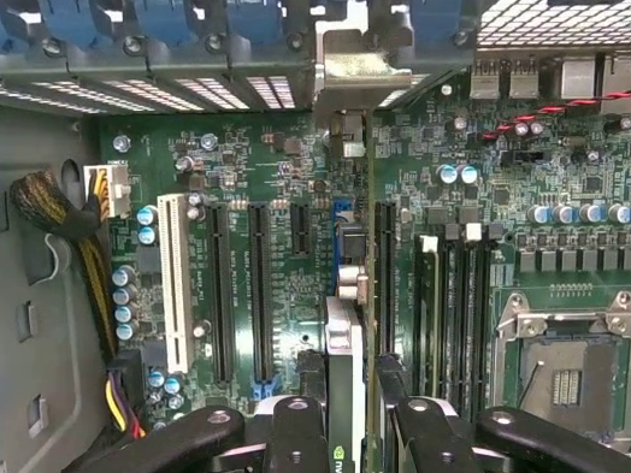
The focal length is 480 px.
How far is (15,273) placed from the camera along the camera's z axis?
0.174m

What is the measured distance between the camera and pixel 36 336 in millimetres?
188

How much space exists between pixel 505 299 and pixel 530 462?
0.516ft

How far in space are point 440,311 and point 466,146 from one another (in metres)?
0.083

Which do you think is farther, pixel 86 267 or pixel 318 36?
pixel 86 267

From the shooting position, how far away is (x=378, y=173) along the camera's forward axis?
9.08 inches

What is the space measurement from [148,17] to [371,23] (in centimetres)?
5.3

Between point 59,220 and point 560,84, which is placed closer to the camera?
point 59,220

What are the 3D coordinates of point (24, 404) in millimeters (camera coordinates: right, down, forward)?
(-110, 64, 180)

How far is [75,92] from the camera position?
0.490ft

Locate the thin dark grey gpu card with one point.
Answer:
[342, 338]

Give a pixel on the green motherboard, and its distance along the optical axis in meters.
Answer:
(261, 172), 0.230 meters

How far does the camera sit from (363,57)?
0.118 metres

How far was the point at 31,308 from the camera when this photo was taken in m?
0.183

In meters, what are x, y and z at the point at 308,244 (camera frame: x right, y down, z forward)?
(-0.003, 0.004, 0.229)

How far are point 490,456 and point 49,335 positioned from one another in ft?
0.583

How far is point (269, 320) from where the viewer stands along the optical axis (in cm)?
24.1

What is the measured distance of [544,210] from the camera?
8.90 inches

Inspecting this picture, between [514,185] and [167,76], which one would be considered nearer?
[167,76]
